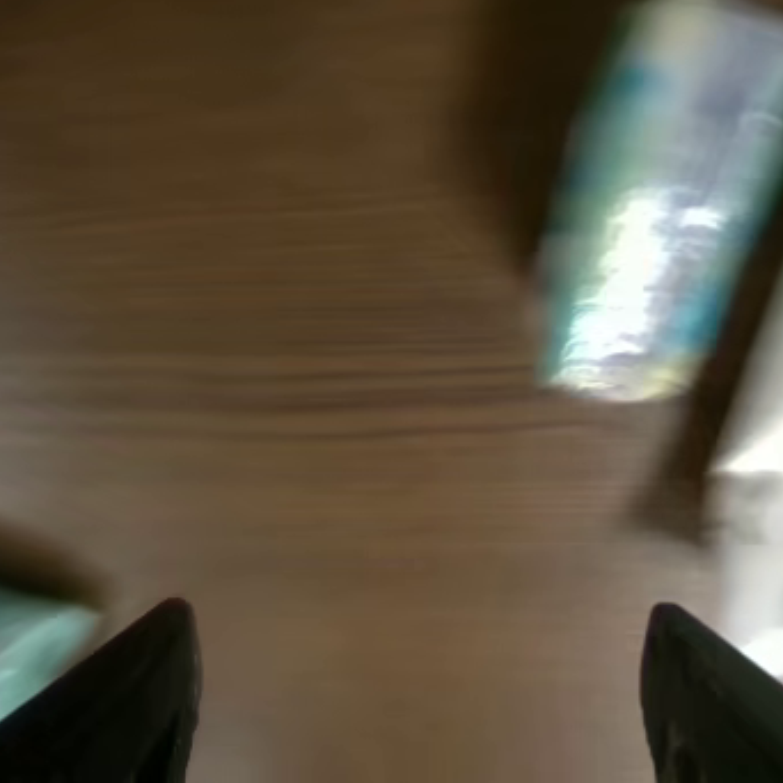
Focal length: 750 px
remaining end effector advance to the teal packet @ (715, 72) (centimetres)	8.6
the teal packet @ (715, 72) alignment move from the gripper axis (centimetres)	5.9 right, 6.4 up
